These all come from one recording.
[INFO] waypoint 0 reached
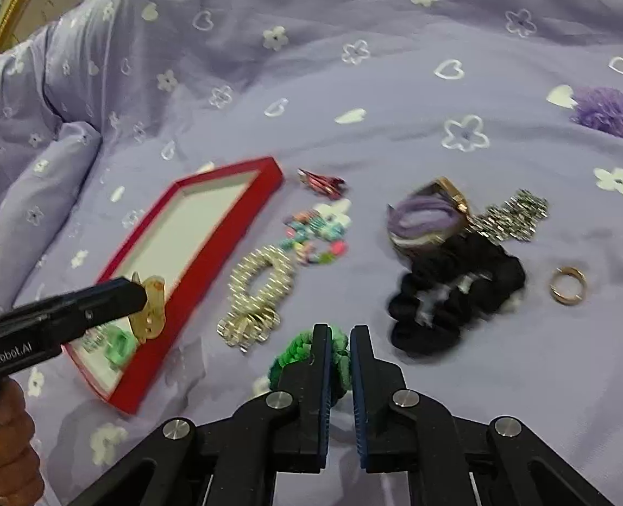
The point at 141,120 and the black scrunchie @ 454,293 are 0.69 m apart.
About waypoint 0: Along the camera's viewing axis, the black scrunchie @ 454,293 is 0.17 m out.
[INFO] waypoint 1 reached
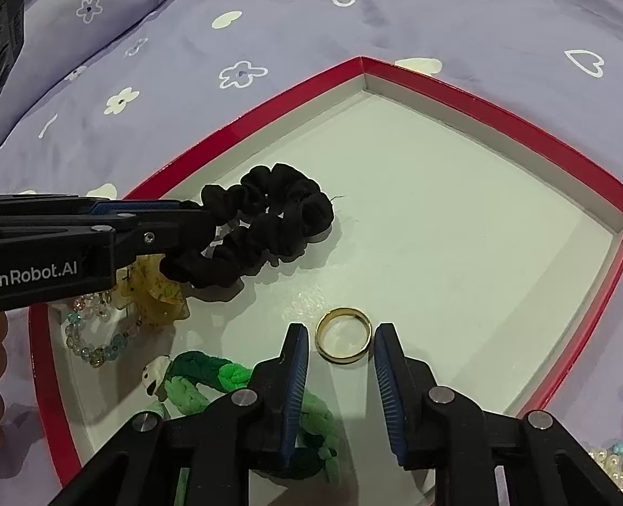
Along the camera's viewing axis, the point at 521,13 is 0.19 m out.
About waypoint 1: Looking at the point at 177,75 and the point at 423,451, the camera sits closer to the point at 423,451.
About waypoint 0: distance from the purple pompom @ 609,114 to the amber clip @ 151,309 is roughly 0.39 m
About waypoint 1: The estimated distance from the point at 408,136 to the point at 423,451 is 0.17 m.
